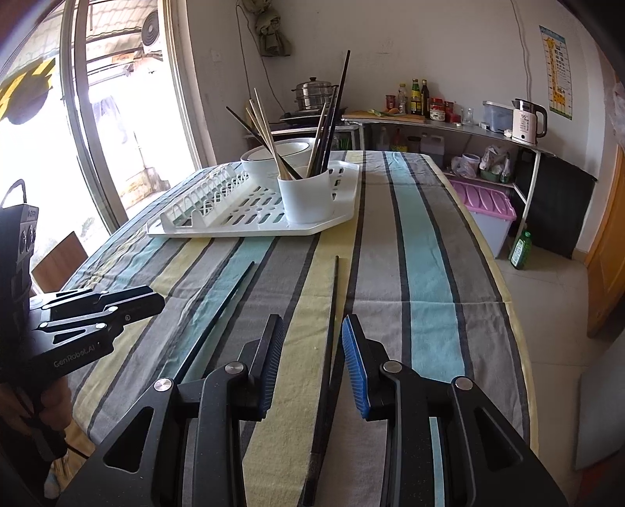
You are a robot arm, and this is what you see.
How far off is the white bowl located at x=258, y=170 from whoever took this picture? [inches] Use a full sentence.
The estimated depth of the white bowl located at x=258, y=170 from the camera is 14.6 inches.
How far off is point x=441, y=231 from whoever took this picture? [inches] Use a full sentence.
The estimated depth of point x=441, y=231 from the camera is 11.1 inches.
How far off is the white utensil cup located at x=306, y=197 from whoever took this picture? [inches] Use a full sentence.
The estimated depth of the white utensil cup located at x=306, y=197 from the camera is 11.3 inches.
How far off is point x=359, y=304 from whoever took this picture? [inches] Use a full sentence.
The estimated depth of point x=359, y=304 from the camera is 8.4 inches.
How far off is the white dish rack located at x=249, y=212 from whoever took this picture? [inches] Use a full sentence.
The estimated depth of the white dish rack located at x=249, y=212 from the camera is 14.7 inches.
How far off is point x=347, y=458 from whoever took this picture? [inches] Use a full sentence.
The estimated depth of point x=347, y=458 from the camera is 4.4 inches.
